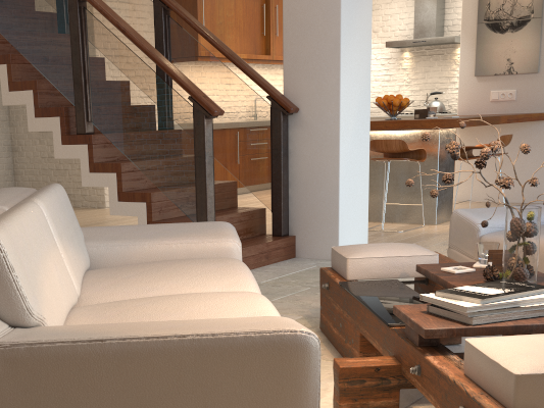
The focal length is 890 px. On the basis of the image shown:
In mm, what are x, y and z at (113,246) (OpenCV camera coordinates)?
(-699, 183, 3928)

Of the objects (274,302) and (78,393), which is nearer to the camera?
(78,393)

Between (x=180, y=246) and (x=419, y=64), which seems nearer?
(x=180, y=246)

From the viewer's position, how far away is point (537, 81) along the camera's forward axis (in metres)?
9.76

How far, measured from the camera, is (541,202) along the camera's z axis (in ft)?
32.2

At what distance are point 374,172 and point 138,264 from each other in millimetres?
5015

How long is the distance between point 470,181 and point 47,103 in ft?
17.5

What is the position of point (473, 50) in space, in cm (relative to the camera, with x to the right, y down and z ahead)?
(209, -157, 1009)

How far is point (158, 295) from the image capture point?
321cm

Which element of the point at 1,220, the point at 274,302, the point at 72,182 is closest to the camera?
the point at 1,220

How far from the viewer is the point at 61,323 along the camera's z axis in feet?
8.48

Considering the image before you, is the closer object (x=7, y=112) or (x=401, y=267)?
(x=401, y=267)

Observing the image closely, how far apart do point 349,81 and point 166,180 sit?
1.44 meters

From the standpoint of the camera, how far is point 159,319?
2.64 metres

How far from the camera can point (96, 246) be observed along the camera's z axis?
3920 millimetres

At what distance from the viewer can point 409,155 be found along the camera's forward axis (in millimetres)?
8092

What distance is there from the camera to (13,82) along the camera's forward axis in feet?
21.3

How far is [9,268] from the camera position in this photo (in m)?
2.23

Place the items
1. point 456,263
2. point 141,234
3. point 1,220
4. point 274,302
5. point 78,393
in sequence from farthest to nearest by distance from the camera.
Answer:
point 274,302
point 141,234
point 456,263
point 1,220
point 78,393

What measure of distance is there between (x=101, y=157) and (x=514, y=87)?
17.2ft

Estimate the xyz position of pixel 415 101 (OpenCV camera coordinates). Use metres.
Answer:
(2.02, -1.41, 13.40)

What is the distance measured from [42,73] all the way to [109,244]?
2842 mm

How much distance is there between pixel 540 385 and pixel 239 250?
206 centimetres
